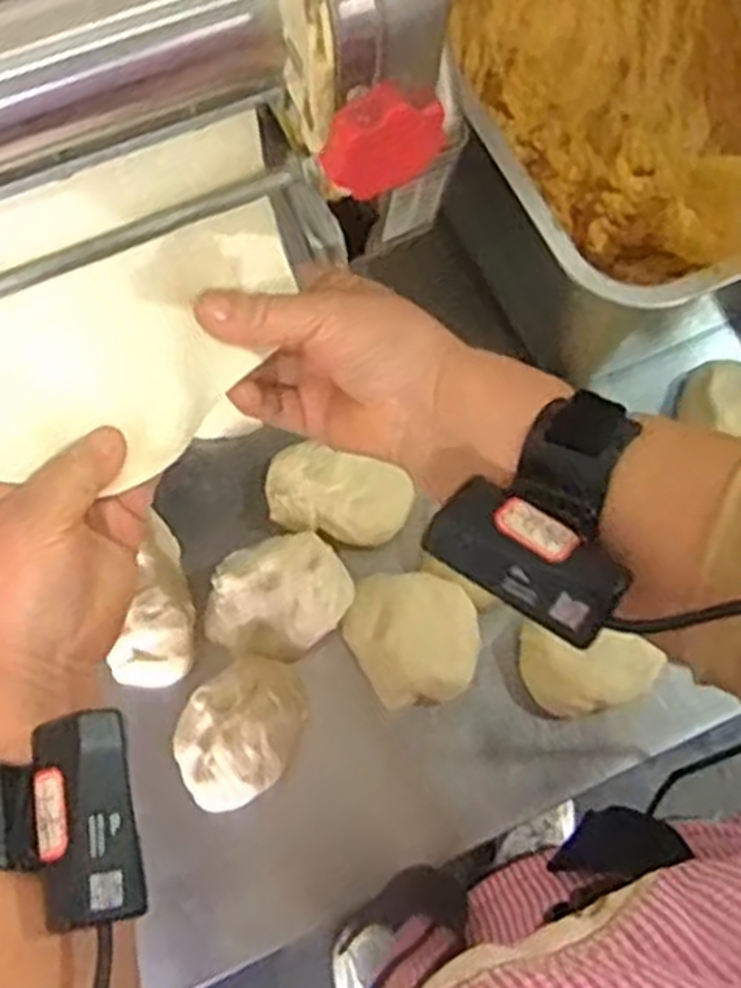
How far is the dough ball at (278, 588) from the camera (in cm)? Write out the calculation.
Opposite edges: (207, 596), (354, 596)
Physical span ≈ 8.6 cm
Span in pixels = 354 - 207 = 147 px
Focal length ≈ 1000 px
Distance from the camera = focal length × physical span / span in pixels = 1000 × 8.6 / 147 = 58.5 cm
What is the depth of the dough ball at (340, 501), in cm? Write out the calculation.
Opposite edges: (264, 476), (410, 518)
Physical span ≈ 9.3 cm
Span in pixels = √((410 - 264)² + (518 - 476)²) = 152 px
Distance from the camera = focal length × physical span / span in pixels = 1000 × 9.3 / 152 = 61.2 cm
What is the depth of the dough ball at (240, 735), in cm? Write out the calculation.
Opposite edges: (240, 657), (240, 809)
Physical span ≈ 8.4 cm
Span in pixels = 809 - 657 = 152 px
Distance from the camera = focal length × physical span / span in pixels = 1000 × 8.4 / 152 = 55.3 cm
